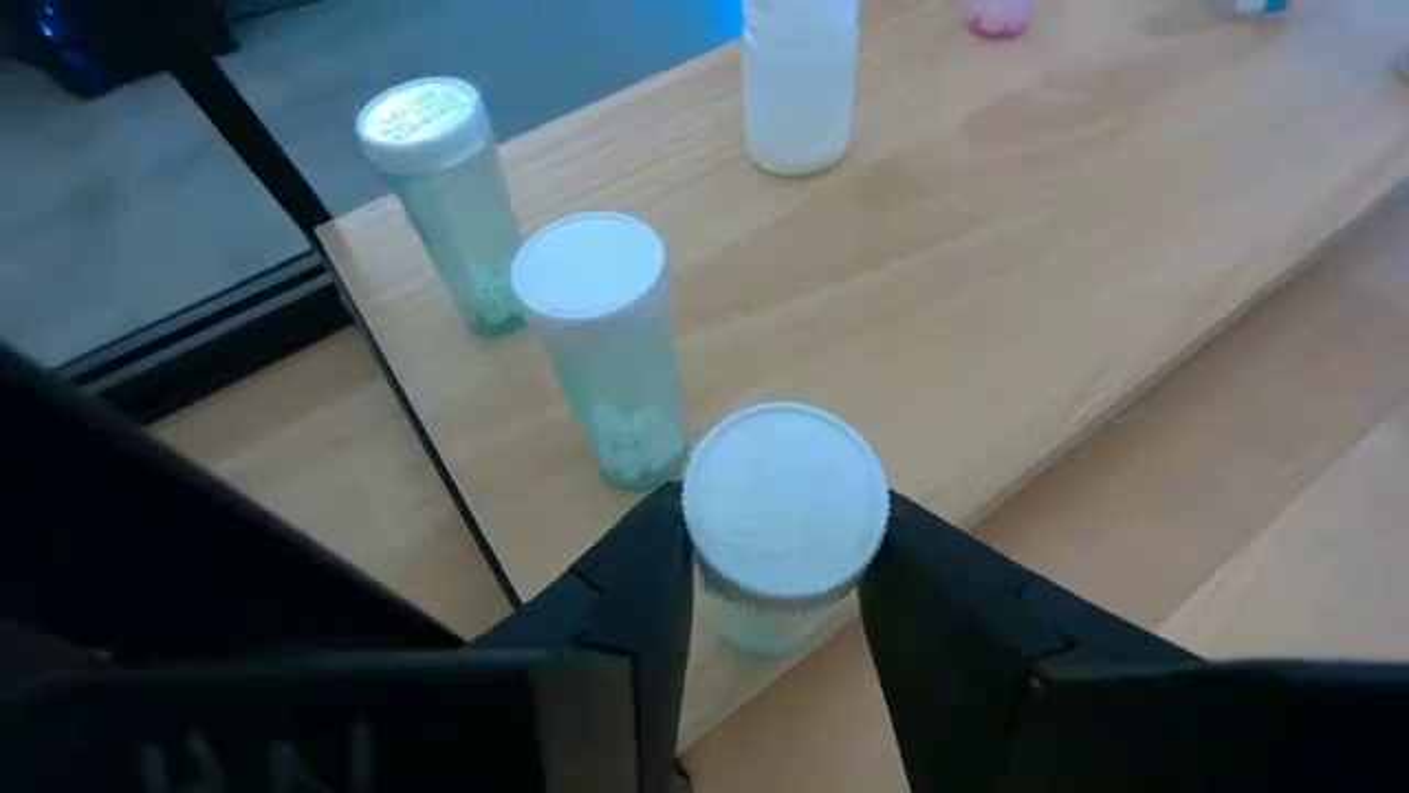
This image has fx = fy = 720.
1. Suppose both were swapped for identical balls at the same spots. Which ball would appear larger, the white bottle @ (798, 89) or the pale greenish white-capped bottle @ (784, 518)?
the pale greenish white-capped bottle
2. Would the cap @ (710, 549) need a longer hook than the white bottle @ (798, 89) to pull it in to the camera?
no
